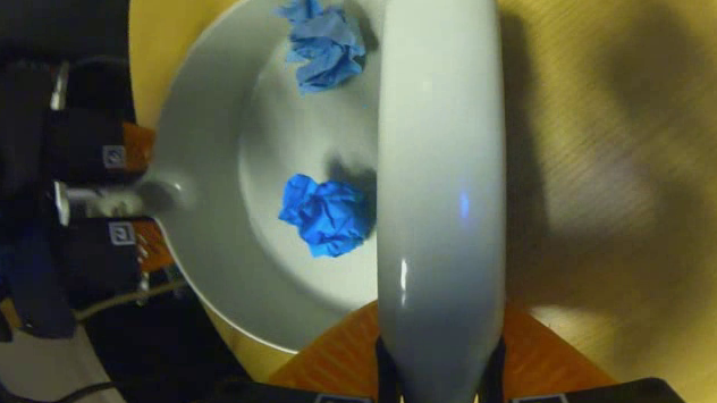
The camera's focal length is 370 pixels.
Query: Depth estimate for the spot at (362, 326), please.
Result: around 12 centimeters
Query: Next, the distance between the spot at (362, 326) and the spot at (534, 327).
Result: around 6 centimeters
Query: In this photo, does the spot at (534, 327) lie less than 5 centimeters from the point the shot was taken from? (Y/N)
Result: N
